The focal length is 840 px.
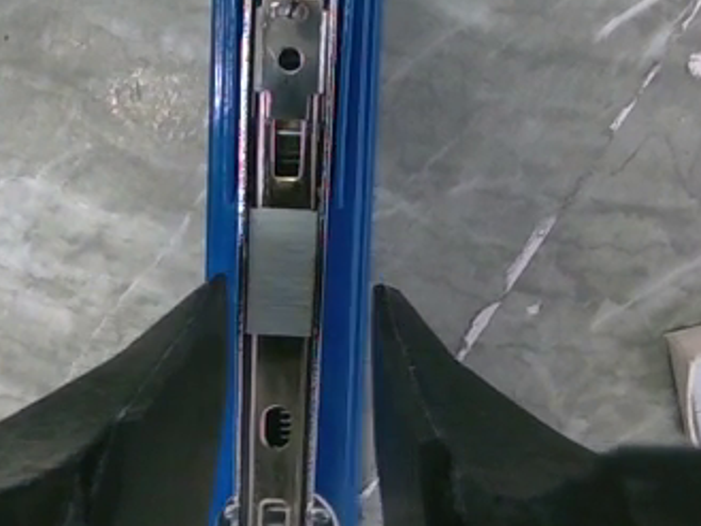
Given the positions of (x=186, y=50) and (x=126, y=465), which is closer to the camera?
(x=126, y=465)

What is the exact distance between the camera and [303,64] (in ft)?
0.46

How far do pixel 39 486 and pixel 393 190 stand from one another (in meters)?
0.12

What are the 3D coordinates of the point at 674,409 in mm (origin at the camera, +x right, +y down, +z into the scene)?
(74, 33, 196)

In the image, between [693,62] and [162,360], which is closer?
[162,360]

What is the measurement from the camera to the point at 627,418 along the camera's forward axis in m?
0.20

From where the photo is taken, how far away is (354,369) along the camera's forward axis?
0.595 ft

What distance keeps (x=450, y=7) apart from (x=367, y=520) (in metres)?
0.12

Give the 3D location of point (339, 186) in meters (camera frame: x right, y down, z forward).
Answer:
(-0.002, -0.014, 0.150)

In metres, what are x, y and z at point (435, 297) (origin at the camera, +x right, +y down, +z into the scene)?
(0.018, 0.007, 0.185)

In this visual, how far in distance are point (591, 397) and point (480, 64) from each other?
81 millimetres

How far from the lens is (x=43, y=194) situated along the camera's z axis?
0.18 m

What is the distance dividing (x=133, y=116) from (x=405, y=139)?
0.06 meters

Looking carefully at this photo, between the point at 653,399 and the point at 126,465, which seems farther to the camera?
the point at 653,399

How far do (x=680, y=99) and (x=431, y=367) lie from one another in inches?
3.79

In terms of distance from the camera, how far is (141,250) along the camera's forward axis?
18.1 centimetres

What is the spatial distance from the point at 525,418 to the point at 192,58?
0.11 meters

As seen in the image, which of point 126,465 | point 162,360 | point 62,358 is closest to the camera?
point 126,465

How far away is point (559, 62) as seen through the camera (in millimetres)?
165

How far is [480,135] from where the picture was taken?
6.74 inches

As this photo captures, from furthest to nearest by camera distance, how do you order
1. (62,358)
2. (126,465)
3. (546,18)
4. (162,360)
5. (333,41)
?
(62,358)
(546,18)
(333,41)
(162,360)
(126,465)

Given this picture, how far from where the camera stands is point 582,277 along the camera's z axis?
183mm

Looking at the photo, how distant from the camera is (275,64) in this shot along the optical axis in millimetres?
139
